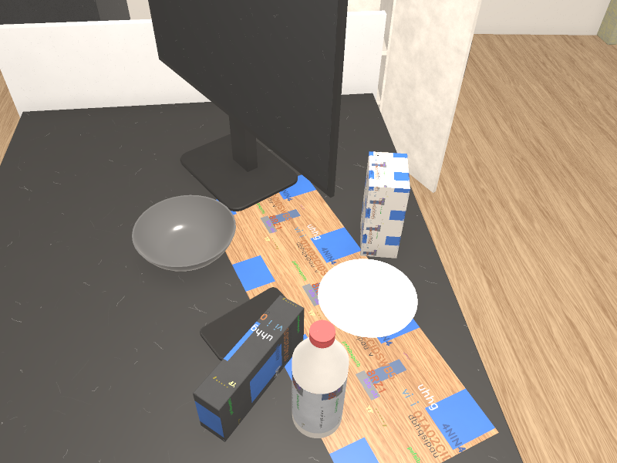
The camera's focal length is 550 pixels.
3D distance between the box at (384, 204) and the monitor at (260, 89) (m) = 0.284
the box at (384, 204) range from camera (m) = 0.895
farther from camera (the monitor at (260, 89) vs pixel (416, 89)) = pixel (416, 89)
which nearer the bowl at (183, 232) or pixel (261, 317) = pixel (261, 317)
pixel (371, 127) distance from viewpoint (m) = 1.273
